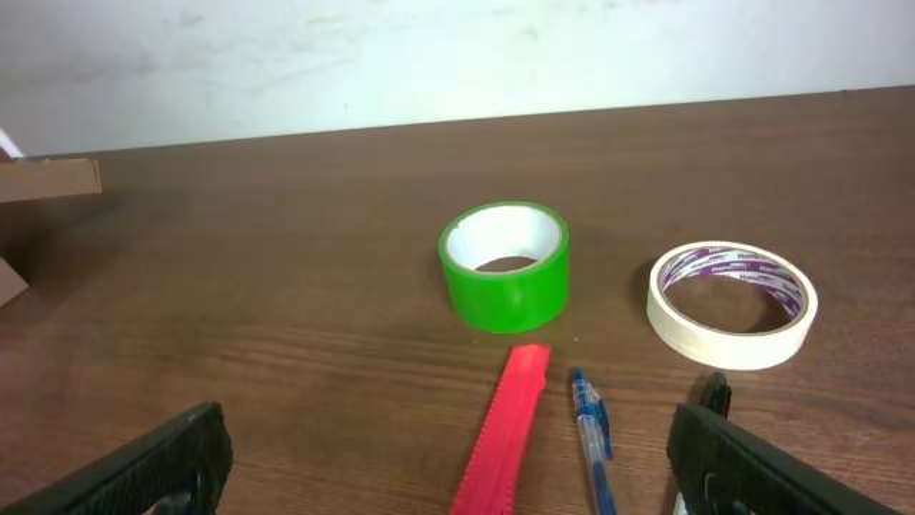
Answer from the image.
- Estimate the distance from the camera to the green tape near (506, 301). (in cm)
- About 30.0 centimeters from the camera.
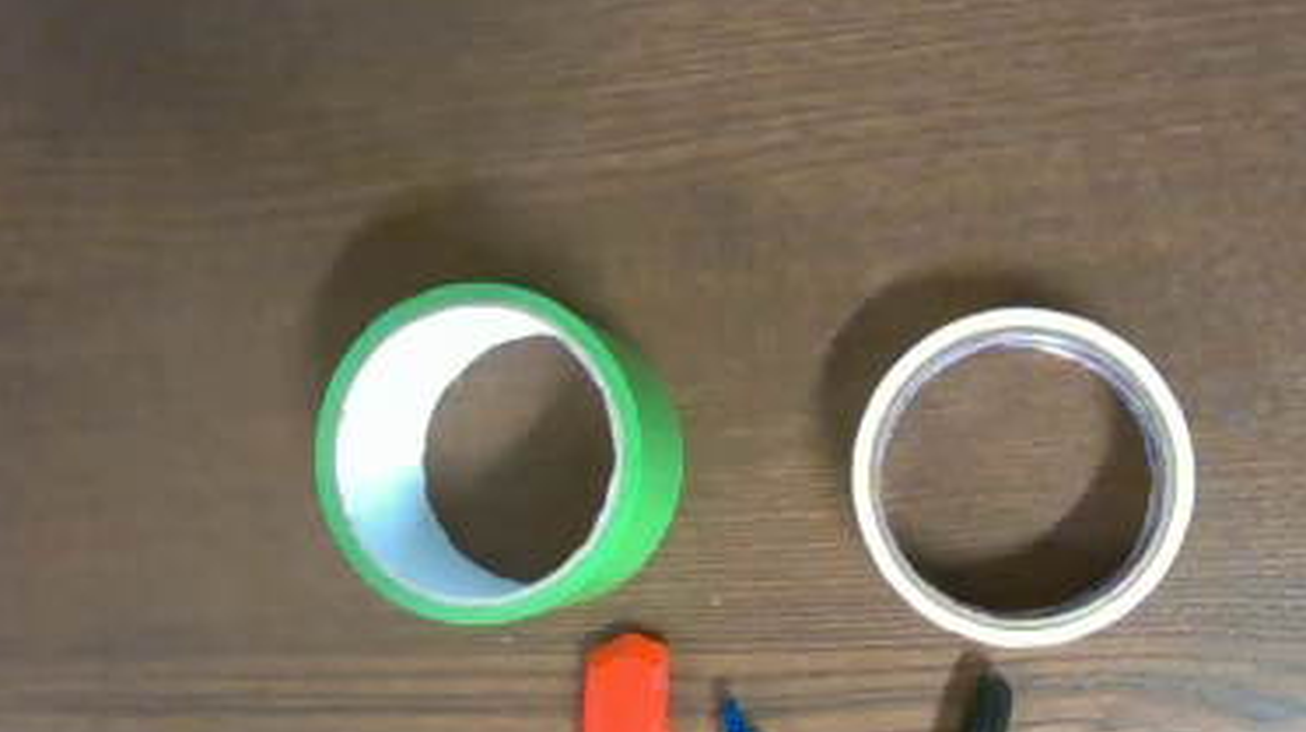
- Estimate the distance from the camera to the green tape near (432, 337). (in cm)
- About 31.5 centimeters from the camera.
